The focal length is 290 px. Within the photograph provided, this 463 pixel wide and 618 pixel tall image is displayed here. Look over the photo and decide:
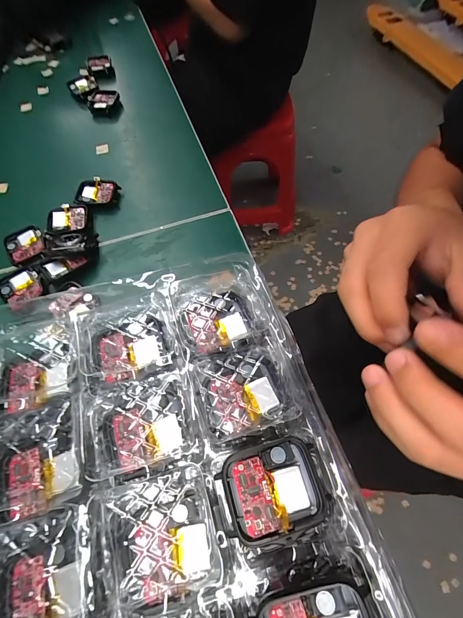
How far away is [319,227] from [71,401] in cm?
130.4

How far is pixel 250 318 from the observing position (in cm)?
18.0

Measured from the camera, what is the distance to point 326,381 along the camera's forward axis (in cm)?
35.5

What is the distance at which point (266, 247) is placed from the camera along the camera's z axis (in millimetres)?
1250

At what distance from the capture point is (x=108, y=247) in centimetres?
30.4

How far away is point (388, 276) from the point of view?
0.162 metres

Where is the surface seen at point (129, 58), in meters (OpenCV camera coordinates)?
(-0.188, -0.463, 0.544)

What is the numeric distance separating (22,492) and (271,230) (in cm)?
122.1

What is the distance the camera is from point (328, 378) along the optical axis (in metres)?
0.355

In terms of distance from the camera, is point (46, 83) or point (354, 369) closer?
point (354, 369)

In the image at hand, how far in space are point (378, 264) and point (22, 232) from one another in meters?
0.337

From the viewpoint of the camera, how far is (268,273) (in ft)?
3.861

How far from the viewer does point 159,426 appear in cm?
15.9

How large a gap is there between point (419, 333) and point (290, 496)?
9.5cm

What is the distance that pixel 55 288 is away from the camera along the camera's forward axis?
274 mm

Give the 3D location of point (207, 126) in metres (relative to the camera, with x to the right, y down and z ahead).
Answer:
(-0.059, -0.439, 0.708)

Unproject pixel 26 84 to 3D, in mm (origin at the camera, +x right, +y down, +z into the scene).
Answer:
(-307, -336, 440)

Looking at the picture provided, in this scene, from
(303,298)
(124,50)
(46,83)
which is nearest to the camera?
(46,83)

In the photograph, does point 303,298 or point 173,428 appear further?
point 303,298

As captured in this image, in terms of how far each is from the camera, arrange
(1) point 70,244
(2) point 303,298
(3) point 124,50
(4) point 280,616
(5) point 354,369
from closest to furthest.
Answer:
(4) point 280,616
(1) point 70,244
(5) point 354,369
(3) point 124,50
(2) point 303,298

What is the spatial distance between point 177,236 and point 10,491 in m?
0.240

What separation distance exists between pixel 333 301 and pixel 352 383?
0.386ft

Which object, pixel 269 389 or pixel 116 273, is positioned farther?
pixel 116 273
